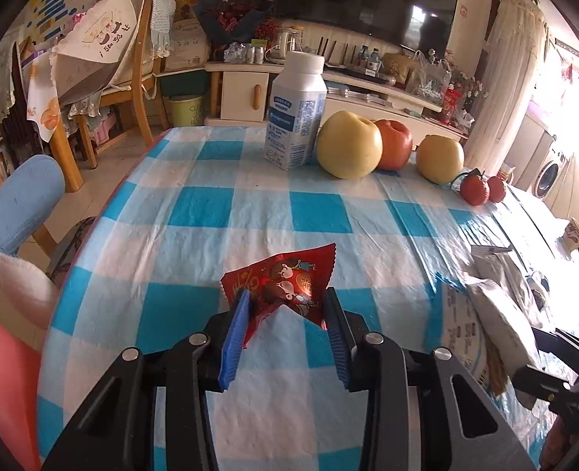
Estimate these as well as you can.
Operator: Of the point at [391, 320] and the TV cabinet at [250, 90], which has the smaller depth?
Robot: The point at [391, 320].
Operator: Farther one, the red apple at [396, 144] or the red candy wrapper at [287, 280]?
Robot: The red apple.
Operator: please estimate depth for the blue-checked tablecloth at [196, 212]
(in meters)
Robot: ~0.199 m.
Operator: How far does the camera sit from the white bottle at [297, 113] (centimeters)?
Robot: ~21.3 cm.
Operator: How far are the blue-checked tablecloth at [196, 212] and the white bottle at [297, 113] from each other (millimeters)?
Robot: ~137 mm.
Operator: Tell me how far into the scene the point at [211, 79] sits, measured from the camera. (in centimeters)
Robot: ~100.0 cm.
